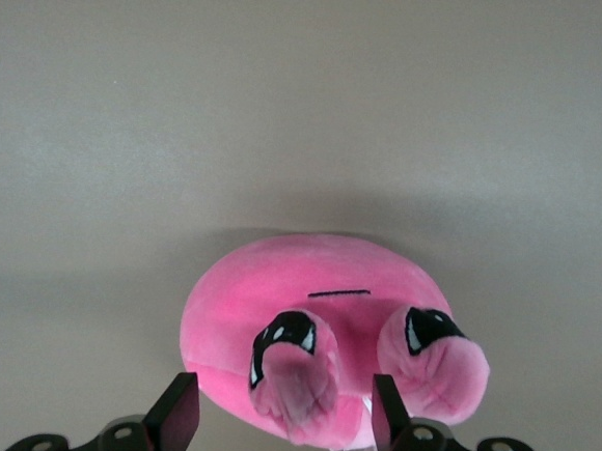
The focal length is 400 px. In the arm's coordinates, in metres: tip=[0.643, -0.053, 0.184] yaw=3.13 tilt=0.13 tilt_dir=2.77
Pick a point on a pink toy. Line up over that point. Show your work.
Pink toy: at (293, 320)
Spot straight below the gripper: (282, 391)
Error right in the image ≈ 0.007 m
Error up in the image ≈ 0.026 m
Image right, in the arm's axes = (cos(yaw), sin(yaw)) = (cos(3.13), sin(3.13)) = (-1.000, 0.012)
Image up, in the arm's axes = (-sin(yaw), cos(yaw)) = (-0.012, -1.000)
Move = error right × image right + error up × image up = 0.007 × (-1.000, 0.012) + 0.026 × (-0.012, -1.000) = (-0.007, -0.026) m
Target = tip + move = (0.643, -0.053) + (-0.007, -0.026) = (0.636, -0.079) m
Length of the move = √((-0.007)² + (-0.026)²) = 0.027 m
Lined up before moving (within 0.02 m)? 0.027 ≥ 0.02, so no
